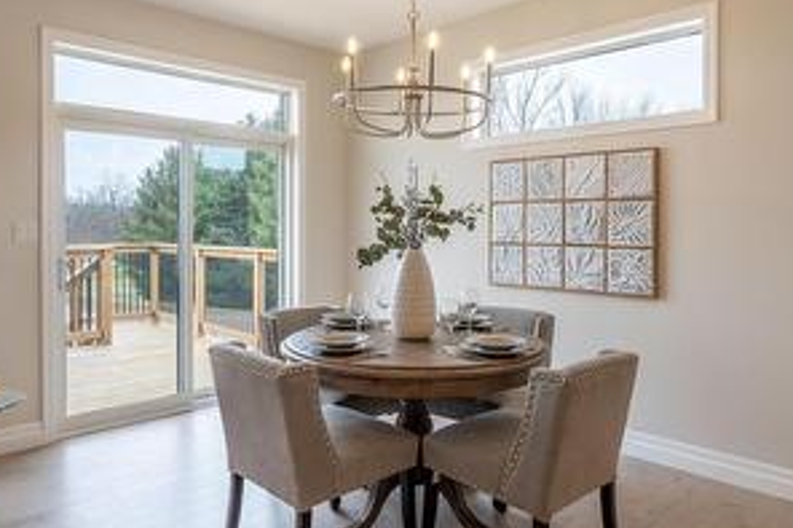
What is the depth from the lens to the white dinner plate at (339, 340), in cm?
261.6
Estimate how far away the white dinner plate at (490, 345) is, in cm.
252.1
